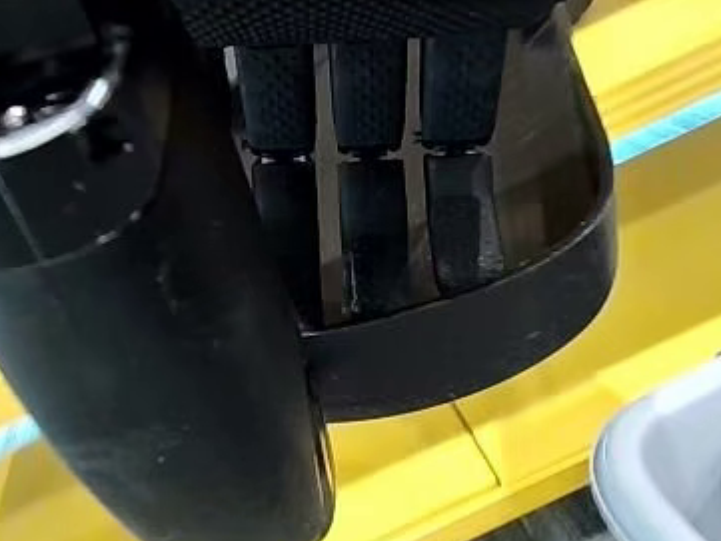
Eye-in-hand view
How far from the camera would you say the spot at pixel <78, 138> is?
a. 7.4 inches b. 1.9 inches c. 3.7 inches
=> b
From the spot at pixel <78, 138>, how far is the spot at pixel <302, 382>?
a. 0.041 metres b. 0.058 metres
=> a
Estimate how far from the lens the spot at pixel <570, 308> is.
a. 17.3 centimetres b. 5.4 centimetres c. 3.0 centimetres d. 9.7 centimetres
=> d
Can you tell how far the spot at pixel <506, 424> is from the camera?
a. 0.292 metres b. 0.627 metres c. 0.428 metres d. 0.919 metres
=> b
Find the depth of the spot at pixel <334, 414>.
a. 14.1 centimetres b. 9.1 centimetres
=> b
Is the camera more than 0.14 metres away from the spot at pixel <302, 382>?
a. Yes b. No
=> b
